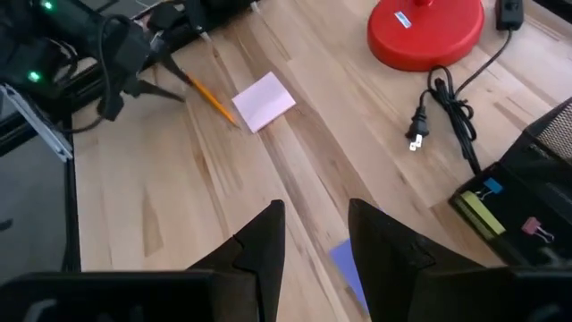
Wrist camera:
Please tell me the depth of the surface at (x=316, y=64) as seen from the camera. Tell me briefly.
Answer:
446 millimetres or so.
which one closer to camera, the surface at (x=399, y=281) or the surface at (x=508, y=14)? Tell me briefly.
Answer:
The surface at (x=399, y=281) is in front.
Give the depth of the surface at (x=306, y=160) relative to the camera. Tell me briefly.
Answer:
Its depth is about 384 millimetres.
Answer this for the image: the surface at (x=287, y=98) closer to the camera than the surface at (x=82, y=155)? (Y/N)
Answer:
Y
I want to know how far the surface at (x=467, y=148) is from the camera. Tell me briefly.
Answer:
It's about 305 millimetres away.
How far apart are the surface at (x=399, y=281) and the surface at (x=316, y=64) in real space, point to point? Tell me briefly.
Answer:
About 418 millimetres, straight-line.
